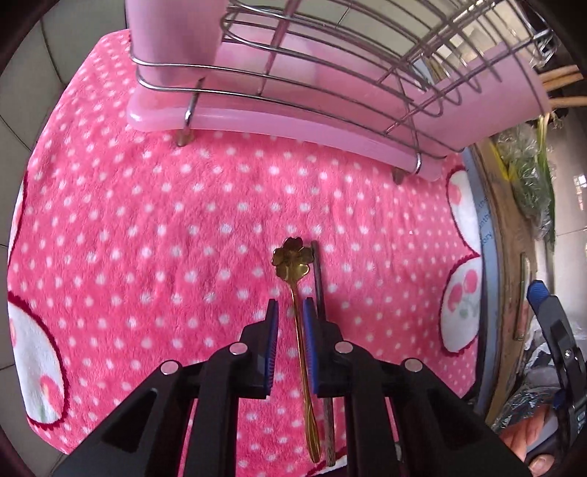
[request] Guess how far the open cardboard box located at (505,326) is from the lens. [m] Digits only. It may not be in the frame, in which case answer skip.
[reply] skip
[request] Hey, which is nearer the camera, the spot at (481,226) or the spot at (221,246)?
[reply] spot at (221,246)
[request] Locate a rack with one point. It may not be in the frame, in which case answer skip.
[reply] (278,125)
